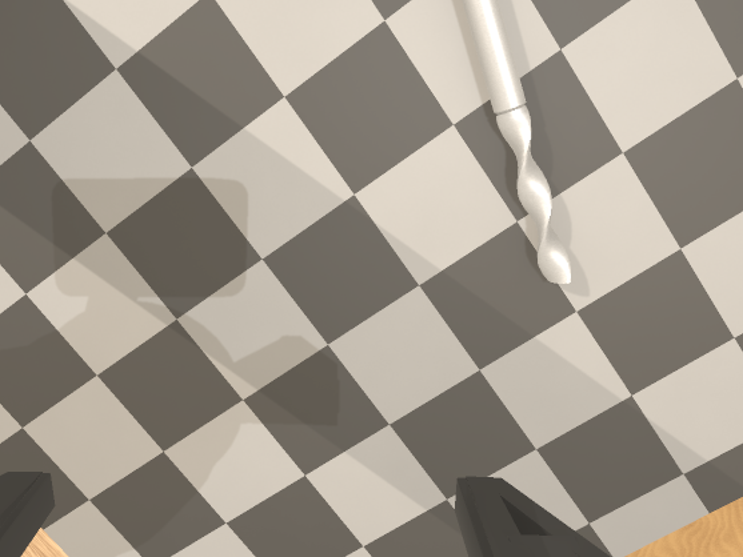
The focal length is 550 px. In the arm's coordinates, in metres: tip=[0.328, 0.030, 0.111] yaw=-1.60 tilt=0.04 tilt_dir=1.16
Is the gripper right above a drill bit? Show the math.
Drill bit: pixel (508, 101)
Spot straight below the gripper: (314, 253)
Gap right in the image ≈ 0.062 m
Gap up in the image ≈ 0.055 m
Image right, in the arm's axes = (cos(yaw), sin(yaw)) = (cos(-1.60), sin(-1.60)) = (-0.029, -1.000)
Image up, in the arm's axes = (-sin(yaw), cos(yaw)) = (1.000, -0.029)
Move = gap right * image right + gap up * image up = 0.062 * (-0.029, -1.000) + 0.055 * (1.000, -0.029) = (0.053, -0.064) m
New position = tip + move = (0.328, 0.030) + (0.053, -0.064) = (0.381, -0.034) m
Length of the move = sqrt(0.053^2 + (-0.064)^2) = 0.083 m
Lined up (within 0.02 m)? 0.083 >= 0.02, so no
